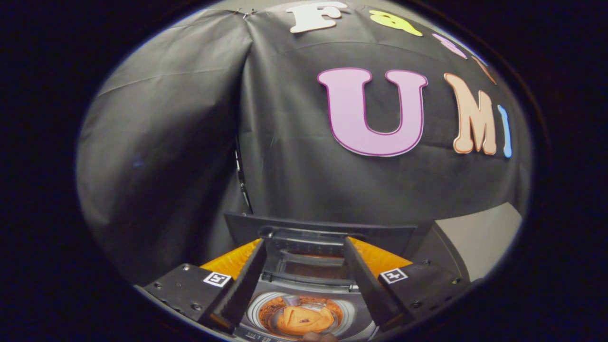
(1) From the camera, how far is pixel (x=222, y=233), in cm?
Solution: ~37.1 cm.
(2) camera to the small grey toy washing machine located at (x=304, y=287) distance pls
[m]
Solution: ~0.285 m.
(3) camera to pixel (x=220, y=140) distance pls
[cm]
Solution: ~33.4 cm.
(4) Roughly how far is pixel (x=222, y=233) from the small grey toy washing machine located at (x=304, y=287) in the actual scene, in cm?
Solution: ~27.9 cm.
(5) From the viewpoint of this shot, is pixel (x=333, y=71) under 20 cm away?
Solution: No.
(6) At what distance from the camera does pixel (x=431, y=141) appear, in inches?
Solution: ~12.6 in.
